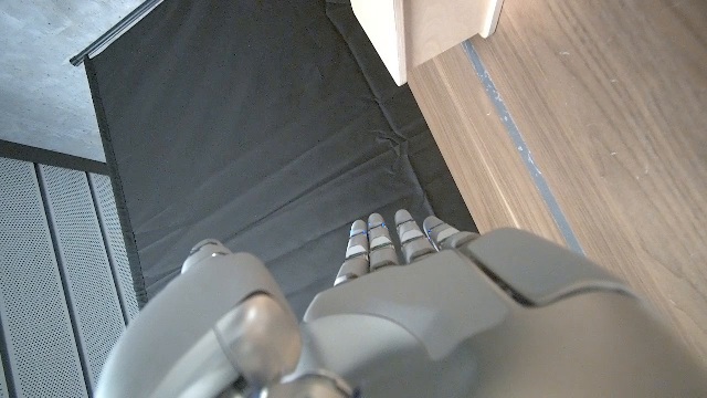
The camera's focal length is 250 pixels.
distance camera to the spot at [541, 205]: 0.301 m
distance camera to the spot at [369, 29]: 0.293 m
distance camera to the spot at [251, 136]: 0.643 m
distance camera to the spot at [530, 102]: 0.251 m
